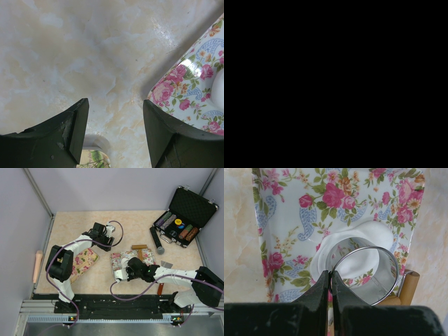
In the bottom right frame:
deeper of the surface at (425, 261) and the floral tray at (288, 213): The surface at (425, 261)
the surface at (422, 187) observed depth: 21.0 centimetres
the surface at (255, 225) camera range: 13.3 centimetres
